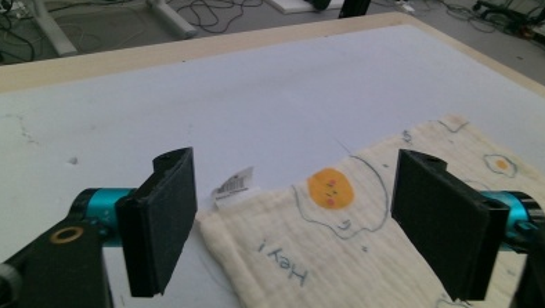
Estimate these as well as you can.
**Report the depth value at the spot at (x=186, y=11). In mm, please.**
I'd say 1843 millimeters.

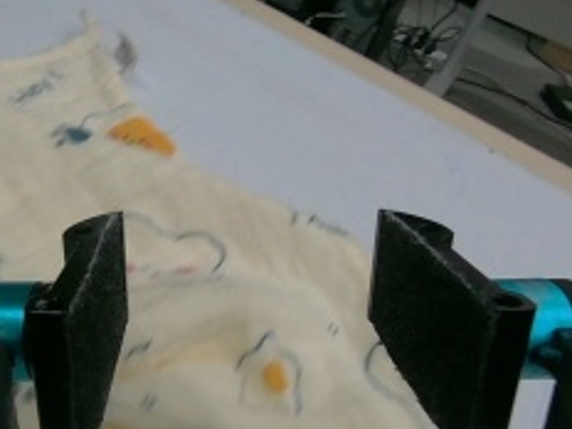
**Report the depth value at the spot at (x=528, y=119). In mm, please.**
I'd say 1970 millimeters.

